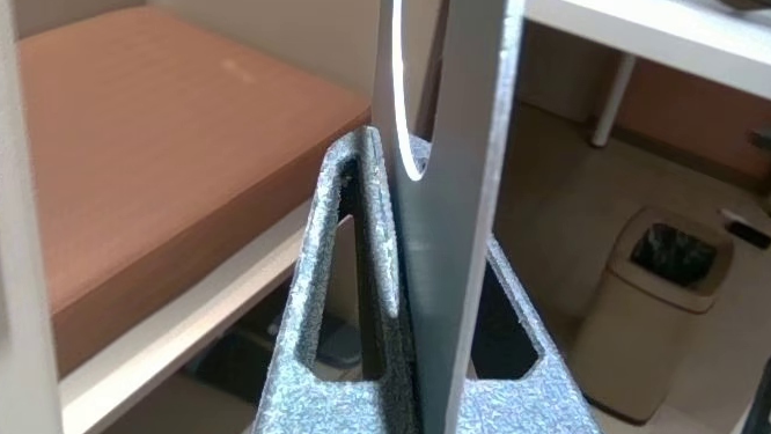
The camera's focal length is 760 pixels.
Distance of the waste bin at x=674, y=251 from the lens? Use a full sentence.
In camera coordinates, the waste bin at x=674, y=251 has a depth of 122 centimeters.
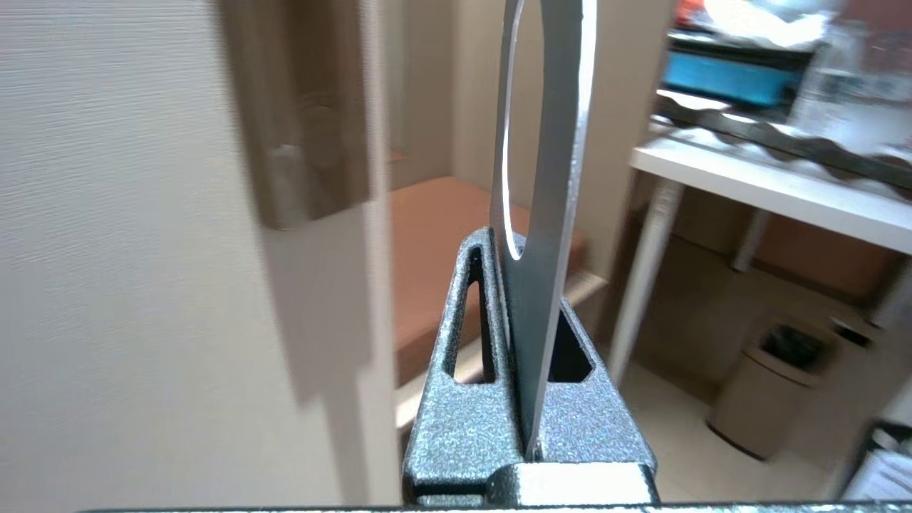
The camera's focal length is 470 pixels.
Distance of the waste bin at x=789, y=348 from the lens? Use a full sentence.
In camera coordinates, the waste bin at x=789, y=348 has a depth of 110 centimeters.
